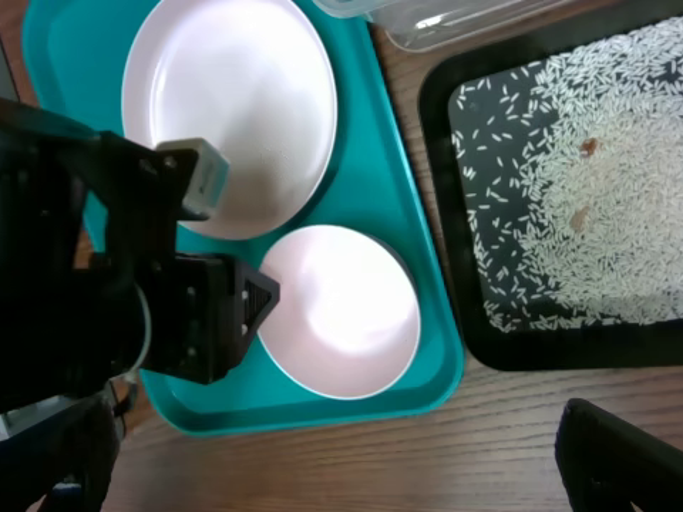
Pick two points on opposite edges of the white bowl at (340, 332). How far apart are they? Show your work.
Physical span ≈ 12.6 cm
Edge pixels: (338, 398), (342, 228)
Apparent span = √((342 − 338)² + (398 − 228)²) = 170 px
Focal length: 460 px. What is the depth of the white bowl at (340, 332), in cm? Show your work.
Distance = focal length × physical span / apparent span = 460 × 12.6 / 170 = 34.1 cm
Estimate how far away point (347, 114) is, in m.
0.320
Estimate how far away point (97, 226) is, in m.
0.425
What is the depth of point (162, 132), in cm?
37.6
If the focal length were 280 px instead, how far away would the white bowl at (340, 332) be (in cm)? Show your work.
Distance = focal length × physical span / apparent span = 280 × 12.6 / 170 = 20.8 cm
